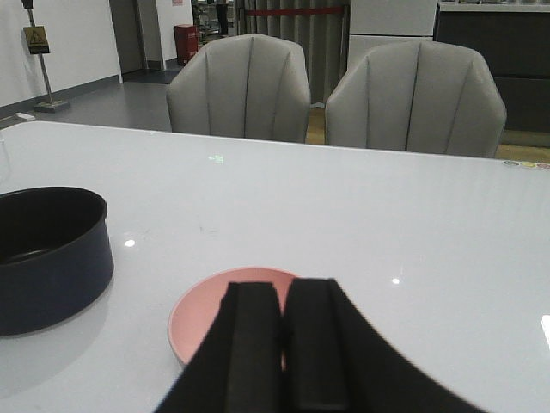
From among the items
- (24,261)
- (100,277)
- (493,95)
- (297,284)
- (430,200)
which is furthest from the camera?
(493,95)

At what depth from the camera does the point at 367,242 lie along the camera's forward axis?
557 millimetres

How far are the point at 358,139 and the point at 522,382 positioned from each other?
3.035 feet

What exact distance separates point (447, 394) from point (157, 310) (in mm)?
416

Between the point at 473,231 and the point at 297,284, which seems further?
the point at 473,231

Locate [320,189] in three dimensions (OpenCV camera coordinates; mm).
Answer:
(70, -13, 703)

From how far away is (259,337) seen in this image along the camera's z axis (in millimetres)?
88

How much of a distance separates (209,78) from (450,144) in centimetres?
75.7

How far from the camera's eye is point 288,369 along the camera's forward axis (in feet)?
0.282

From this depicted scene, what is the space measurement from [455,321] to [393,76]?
91.8cm

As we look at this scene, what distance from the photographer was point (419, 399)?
0.221 feet

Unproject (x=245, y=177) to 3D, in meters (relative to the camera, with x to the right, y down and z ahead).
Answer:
(-0.060, -0.036, 0.756)

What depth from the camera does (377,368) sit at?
0.075 metres

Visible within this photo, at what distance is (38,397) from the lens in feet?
1.157

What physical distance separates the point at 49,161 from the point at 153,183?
262 mm

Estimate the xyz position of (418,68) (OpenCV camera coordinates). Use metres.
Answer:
(0.395, -0.363, 1.192)

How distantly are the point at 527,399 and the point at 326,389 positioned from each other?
1.157ft

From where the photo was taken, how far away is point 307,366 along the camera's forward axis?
0.273 ft

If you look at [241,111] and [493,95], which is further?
[241,111]

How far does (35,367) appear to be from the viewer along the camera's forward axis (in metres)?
0.381

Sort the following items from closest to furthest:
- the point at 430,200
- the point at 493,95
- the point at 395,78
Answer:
the point at 430,200 < the point at 493,95 < the point at 395,78

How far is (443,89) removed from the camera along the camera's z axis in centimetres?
115.6

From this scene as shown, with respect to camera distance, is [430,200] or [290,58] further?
[290,58]
